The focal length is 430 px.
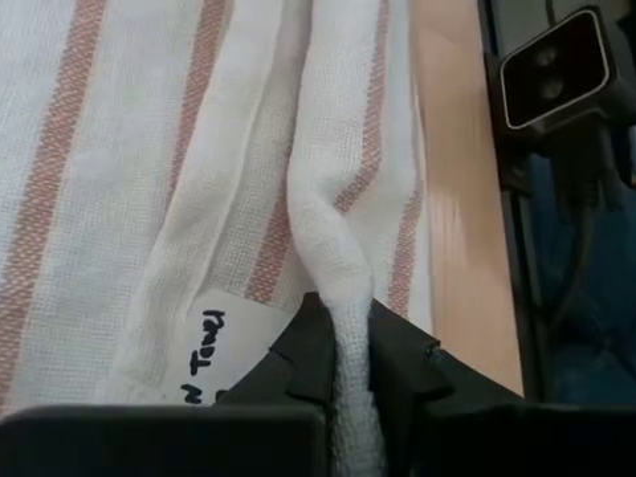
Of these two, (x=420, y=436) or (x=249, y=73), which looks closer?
(x=420, y=436)

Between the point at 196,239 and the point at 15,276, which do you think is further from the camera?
the point at 196,239

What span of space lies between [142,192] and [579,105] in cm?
18.8

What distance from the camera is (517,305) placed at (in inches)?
8.00

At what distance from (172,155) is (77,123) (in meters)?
0.027

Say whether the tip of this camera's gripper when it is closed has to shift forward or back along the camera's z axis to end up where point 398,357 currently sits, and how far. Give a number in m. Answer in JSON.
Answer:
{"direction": "back", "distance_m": 0.039}

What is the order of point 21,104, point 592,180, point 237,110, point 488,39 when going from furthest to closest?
point 488,39, point 592,180, point 237,110, point 21,104

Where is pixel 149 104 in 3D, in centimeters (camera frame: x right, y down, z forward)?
(-5.2, -4.2, 13.0)

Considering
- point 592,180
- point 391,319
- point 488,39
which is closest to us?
point 391,319

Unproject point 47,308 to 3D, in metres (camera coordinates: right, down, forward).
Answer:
(-0.066, 0.017, 0.101)

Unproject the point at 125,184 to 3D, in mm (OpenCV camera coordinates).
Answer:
(-55, -15, 119)

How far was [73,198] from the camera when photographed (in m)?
0.111

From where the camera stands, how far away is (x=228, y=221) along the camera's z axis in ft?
0.420

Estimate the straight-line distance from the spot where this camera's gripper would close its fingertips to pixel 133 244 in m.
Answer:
0.059

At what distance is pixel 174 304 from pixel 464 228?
0.458ft

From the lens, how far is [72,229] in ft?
0.355

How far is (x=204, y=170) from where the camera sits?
0.414ft

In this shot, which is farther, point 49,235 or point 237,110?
point 237,110

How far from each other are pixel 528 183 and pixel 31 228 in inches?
8.71

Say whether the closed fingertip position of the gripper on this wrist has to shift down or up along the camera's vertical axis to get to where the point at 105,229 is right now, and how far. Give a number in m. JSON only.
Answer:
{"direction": "up", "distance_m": 0.023}

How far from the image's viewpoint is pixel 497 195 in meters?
0.222

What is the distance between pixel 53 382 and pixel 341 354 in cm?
7.0

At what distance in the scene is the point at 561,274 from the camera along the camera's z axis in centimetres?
21.0

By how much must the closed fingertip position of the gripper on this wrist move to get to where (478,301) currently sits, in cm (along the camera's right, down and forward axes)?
(6.6, 0.7, 8.2)

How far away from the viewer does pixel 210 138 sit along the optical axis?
5.15 inches

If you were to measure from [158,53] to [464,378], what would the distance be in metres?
0.130

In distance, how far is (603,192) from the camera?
0.636ft
